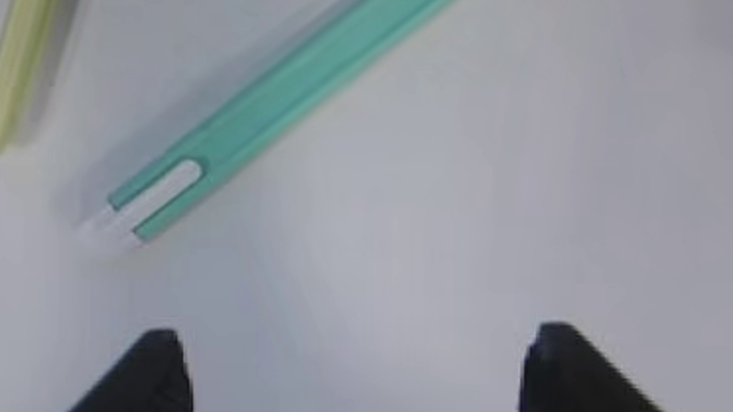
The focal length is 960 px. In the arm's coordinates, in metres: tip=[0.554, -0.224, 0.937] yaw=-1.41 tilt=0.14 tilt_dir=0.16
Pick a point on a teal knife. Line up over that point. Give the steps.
Teal knife: pixel (294, 79)
Spot straight below the gripper: (338, 94)
Gap right in the image ≈ -0.011 m
Gap up in the image ≈ 0.006 m
Image right, in the arm's axes = (cos(yaw), sin(yaw)) = (cos(-1.41), sin(-1.41)) = (0.160, -0.987)
Image up, in the arm's axes = (-sin(yaw), cos(yaw)) = (0.987, 0.160)
Move = gap right * image right + gap up * image up = -0.011 * (0.160, -0.987) + 0.006 * (0.987, 0.160) = (0.004, 0.012) m
Goal = tip + move = (0.554, -0.224) + (0.004, 0.012) = (0.558, -0.212) m
Length of the move = sqrt(0.004^2 + 0.012^2) = 0.013 m
Lined up before moving (within 0.02 m)? 0.013 < 0.02, so yes
